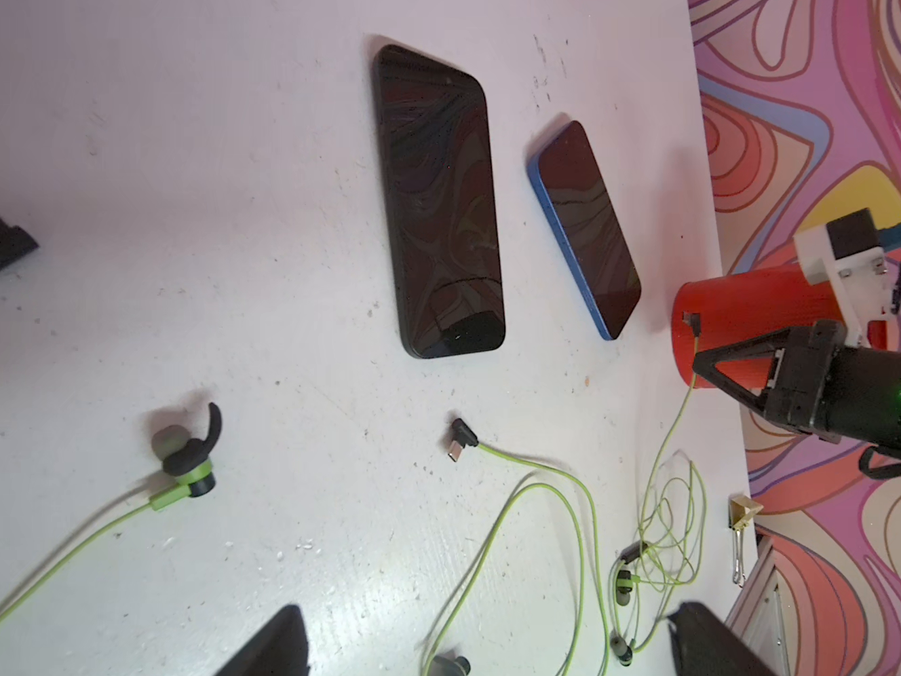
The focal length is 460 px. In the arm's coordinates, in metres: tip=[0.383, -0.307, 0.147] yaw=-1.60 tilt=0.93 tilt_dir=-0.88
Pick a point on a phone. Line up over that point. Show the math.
Phone: pixel (435, 155)
Spot straight below the gripper: (266, 527)
Gap right in the image ~ 0.078 m
Gap up in the image ~ 0.174 m
Image right, in the arm's axes = (cos(yaw), sin(yaw)) = (cos(-1.60), sin(-1.60)) = (-0.029, -1.000)
Image up, in the arm's axes = (-sin(yaw), cos(yaw)) = (1.000, -0.029)
Move = gap right * image right + gap up * image up = 0.078 * (-0.029, -1.000) + 0.174 * (1.000, -0.029) = (0.172, -0.083) m
Target = tip + move = (0.383, -0.307) + (0.172, -0.083) = (0.555, -0.390) m
Length of the move = sqrt(0.172**2 + (-0.083)**2) = 0.191 m
Lined up before the move (within 0.02 m)? 0.191 >= 0.02, so no
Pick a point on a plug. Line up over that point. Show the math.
Plug: pixel (463, 436)
Spot straight below the gripper: (266, 527)
Gap right in the image ~ 0.101 m
Gap up in the image ~ 0.032 m
Image right, in the arm's axes = (cos(yaw), sin(yaw)) = (cos(-1.60), sin(-1.60)) = (-0.029, -1.000)
Image up, in the arm's axes = (-sin(yaw), cos(yaw)) = (1.000, -0.029)
Move = gap right * image right + gap up * image up = 0.101 * (-0.029, -1.000) + 0.032 * (1.000, -0.029) = (0.029, -0.102) m
Target = tip + move = (0.383, -0.307) + (0.029, -0.102) = (0.412, -0.409) m
Length of the move = sqrt(0.029**2 + (-0.102)**2) = 0.106 m
Lined up before the move (within 0.02 m)? 0.106 >= 0.02, so no
